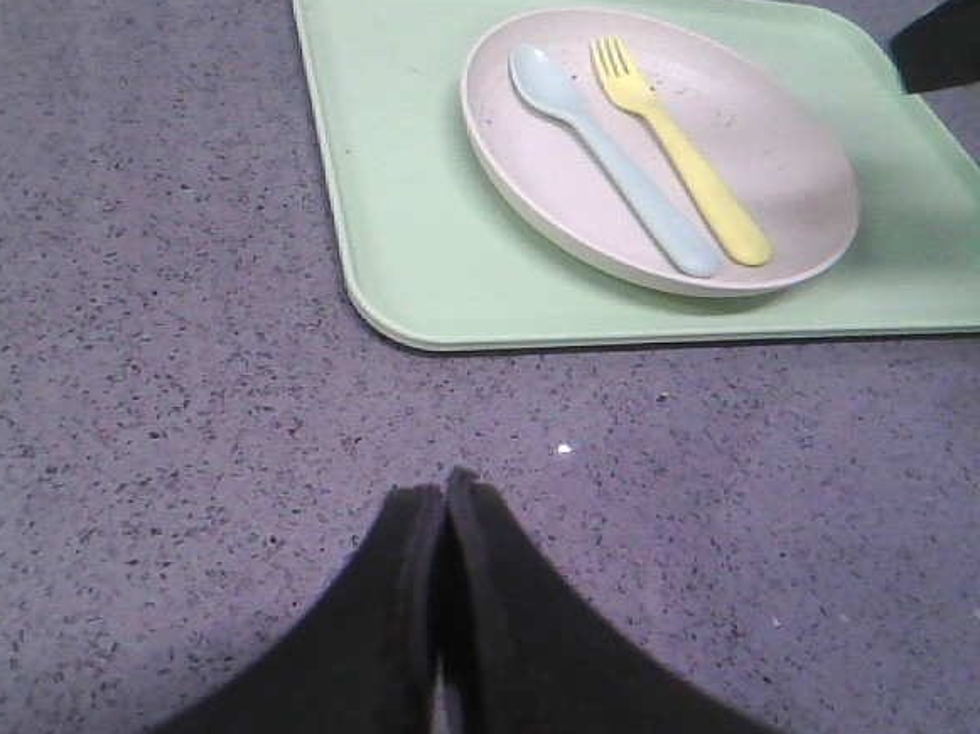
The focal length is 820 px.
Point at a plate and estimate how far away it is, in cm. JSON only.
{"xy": [780, 157], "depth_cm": 43.6}
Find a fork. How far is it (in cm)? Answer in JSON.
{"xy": [630, 90], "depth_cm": 44.6}
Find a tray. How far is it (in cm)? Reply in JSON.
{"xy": [446, 269], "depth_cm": 34.7}
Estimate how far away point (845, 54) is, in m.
0.543
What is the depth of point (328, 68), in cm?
41.0
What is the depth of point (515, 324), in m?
0.336
